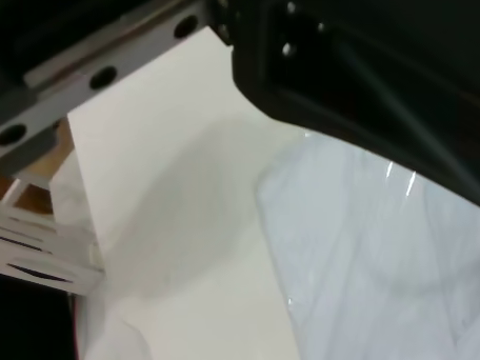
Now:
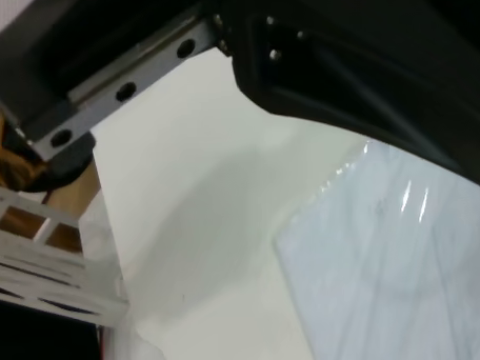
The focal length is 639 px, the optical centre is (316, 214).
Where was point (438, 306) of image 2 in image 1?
[454, 306]
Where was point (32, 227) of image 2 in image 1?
[0, 188]
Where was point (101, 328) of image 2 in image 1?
[73, 296]
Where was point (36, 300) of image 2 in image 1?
[5, 266]
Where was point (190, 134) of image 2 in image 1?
[174, 99]
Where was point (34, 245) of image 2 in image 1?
[3, 208]
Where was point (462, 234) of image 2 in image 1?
out of view
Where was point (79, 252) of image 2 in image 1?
[50, 214]
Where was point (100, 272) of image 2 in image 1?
[73, 237]
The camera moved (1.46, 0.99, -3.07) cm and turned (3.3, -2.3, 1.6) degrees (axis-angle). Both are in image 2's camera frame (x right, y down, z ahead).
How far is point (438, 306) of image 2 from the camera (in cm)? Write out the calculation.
Match in image 1: (454, 306)
Lens distortion: small
Without the rotation = (454, 306) rotated by (-3.3, 2.3, -1.6) degrees = (486, 341)
Shift in x = 486 - 438 = 48 px
Pixels from centre = 486 - 316 = 170 px
Depth = (focal length · move right - pixels from centre · move ahead) / shift = (639 · 1.46 - 170 · (-3.07)) / 48 = (932.94 - (-521.9)) / 48 = 1454.84 / 48 = 30.3 cm
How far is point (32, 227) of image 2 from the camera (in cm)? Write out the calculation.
Match in image 1: (0, 188)
Lens distortion: small
Without the rotation = (0, 188) rotated by (-3.3, 2.3, -1.6) degrees = (31, 233)
Shift in y = 233 - 227 = 6 px, too small to triangulate
Depth by eye ≈ 110.0 cm
